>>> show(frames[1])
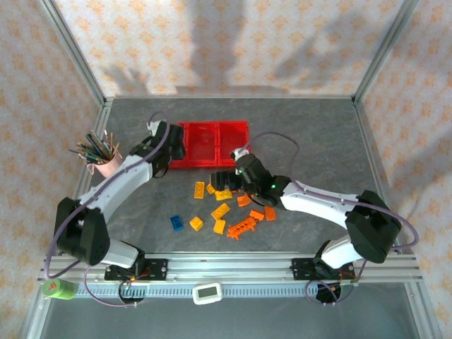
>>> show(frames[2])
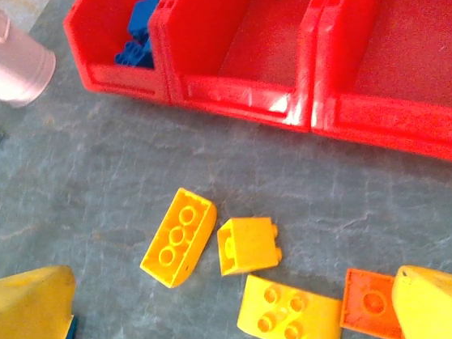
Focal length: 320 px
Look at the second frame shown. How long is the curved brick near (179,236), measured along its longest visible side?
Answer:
Approx. 2.6 inches.
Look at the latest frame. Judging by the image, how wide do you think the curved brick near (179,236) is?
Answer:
Approx. 1.4 inches.
